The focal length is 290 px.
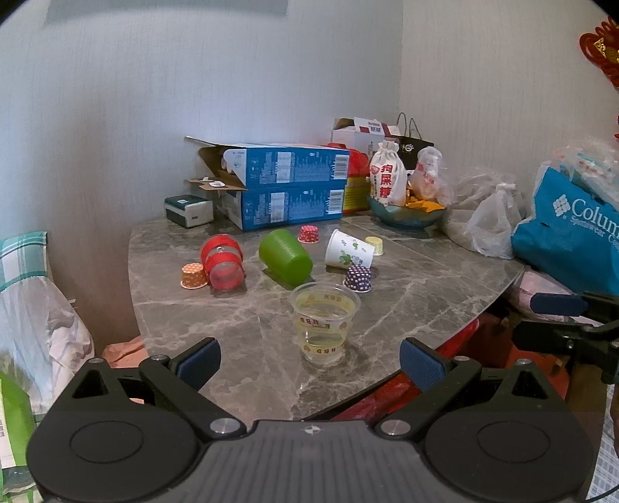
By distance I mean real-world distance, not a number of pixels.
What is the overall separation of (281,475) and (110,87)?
88.2 cm

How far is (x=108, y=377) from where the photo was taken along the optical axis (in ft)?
0.233

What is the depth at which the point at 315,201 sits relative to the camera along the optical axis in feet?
2.469

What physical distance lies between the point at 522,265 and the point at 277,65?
3.110ft

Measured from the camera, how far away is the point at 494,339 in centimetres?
64.0

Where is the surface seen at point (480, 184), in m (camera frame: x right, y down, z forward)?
(0.517, -0.274, 0.734)

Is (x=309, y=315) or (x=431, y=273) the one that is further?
(x=431, y=273)

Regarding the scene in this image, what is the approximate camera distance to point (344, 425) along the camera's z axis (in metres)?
0.061

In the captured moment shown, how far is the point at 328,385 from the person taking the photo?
289mm

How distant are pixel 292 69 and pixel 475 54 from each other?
28.42 inches

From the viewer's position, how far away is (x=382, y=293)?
46.5cm

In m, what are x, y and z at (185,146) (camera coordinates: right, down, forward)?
(-0.358, -0.372, 0.720)

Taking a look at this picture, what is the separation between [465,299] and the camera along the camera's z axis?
458 millimetres

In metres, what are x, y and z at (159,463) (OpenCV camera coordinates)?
(-0.030, 0.038, 0.043)

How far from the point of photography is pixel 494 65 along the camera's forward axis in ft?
2.265

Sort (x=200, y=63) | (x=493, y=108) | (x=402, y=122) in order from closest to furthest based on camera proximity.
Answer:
(x=200, y=63) < (x=493, y=108) < (x=402, y=122)

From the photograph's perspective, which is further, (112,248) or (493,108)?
(493,108)

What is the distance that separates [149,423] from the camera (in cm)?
5.4

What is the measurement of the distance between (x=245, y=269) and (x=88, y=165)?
1.850ft

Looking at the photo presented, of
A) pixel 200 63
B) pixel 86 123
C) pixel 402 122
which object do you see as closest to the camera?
pixel 86 123

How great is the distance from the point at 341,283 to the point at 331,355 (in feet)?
0.630

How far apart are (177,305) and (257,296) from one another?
0.124 m

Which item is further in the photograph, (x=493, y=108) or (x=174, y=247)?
(x=493, y=108)
